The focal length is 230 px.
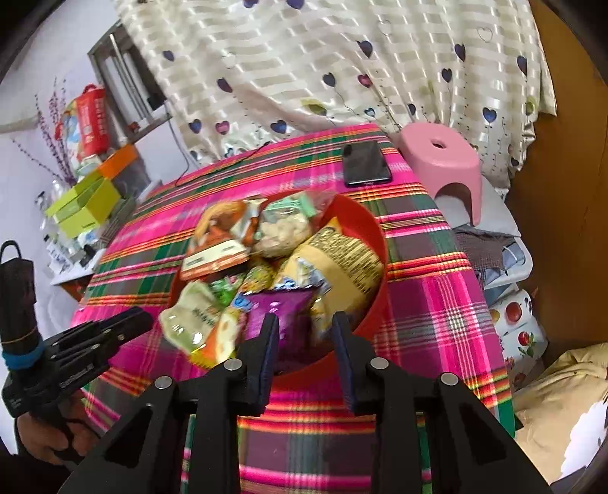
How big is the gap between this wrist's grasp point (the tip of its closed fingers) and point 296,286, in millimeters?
58

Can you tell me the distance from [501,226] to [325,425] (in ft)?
2.224

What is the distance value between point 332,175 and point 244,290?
0.271 m

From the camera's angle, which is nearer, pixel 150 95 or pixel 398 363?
pixel 398 363

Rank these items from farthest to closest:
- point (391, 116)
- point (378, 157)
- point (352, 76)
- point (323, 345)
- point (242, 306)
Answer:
point (391, 116)
point (352, 76)
point (378, 157)
point (242, 306)
point (323, 345)

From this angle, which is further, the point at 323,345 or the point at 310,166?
the point at 310,166

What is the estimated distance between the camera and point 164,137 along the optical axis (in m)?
0.688

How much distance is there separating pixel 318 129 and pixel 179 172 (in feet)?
1.892

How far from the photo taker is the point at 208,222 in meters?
0.200

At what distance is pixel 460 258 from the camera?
0.205m

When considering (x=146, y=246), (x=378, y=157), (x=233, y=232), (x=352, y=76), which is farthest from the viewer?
(x=352, y=76)

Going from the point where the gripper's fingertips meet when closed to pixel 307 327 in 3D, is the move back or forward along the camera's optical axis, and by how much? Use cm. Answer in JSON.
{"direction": "forward", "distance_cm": 3.4}

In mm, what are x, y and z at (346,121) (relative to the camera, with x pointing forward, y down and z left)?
(555, -377, -118)

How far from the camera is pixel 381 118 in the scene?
593 millimetres

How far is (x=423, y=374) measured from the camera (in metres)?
0.150

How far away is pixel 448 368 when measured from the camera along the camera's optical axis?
0.145 metres

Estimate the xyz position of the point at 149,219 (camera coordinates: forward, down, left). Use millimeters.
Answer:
(509, -101, 400)

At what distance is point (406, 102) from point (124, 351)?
0.874 meters

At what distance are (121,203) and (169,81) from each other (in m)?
0.445

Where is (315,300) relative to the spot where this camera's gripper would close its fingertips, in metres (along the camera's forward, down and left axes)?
(0.035, -0.007, -0.008)

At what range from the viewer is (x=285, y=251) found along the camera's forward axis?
8.57 inches

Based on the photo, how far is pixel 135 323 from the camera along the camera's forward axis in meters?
0.159

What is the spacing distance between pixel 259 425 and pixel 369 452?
0.092 m

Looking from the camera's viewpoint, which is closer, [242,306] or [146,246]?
[242,306]

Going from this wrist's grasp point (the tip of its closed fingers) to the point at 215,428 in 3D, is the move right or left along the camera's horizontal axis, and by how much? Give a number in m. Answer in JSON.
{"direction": "left", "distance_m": 0.025}

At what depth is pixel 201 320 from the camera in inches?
6.98

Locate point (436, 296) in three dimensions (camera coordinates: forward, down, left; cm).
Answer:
(18.9, 3.5, -12.3)
